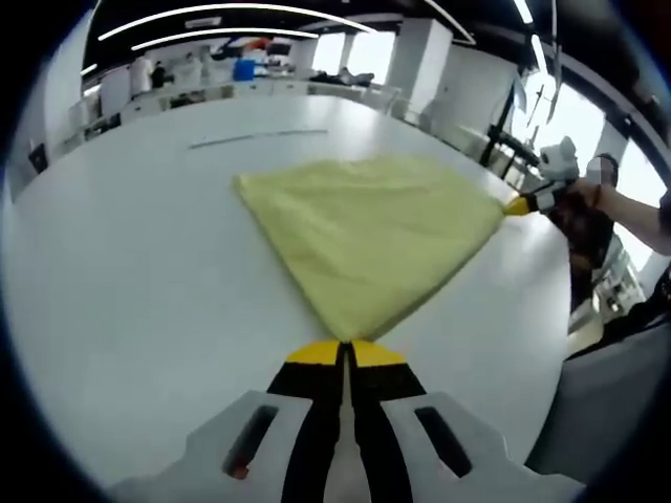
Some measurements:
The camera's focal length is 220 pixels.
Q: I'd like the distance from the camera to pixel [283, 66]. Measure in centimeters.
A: 385.1 centimeters
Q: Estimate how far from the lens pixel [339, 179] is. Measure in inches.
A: 10.2 inches
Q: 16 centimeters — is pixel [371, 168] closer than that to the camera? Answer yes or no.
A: no
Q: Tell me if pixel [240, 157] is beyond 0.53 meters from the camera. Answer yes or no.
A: no
